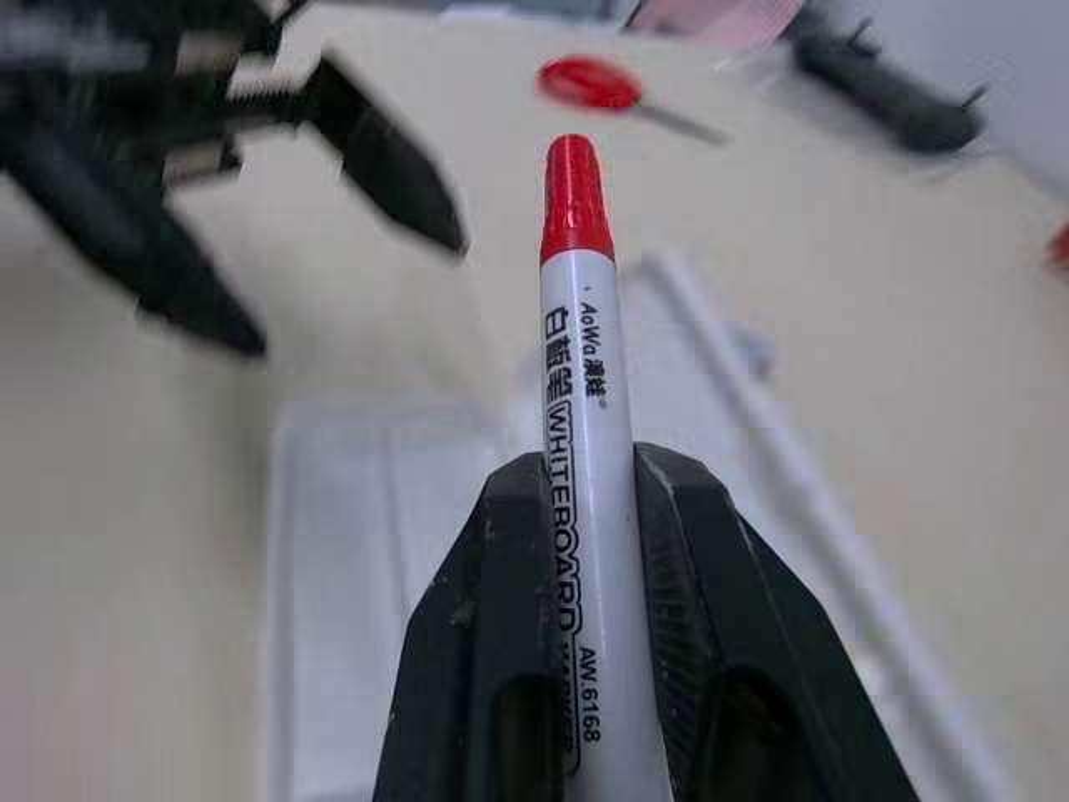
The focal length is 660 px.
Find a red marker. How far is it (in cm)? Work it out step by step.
Location: (577, 378)
Endpoints: (548, 472), (633, 467)
Size in pixels = sqrt((633 - 548)**2 + (472 - 467)**2) = 85 px
Physical size ~ 1.2 cm
Distance = focal length * physical size / size in pixels = 660 * 1.2 / 85 = 9.3 cm
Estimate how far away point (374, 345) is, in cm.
31.1
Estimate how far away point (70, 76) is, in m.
0.141
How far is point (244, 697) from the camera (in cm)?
20.2
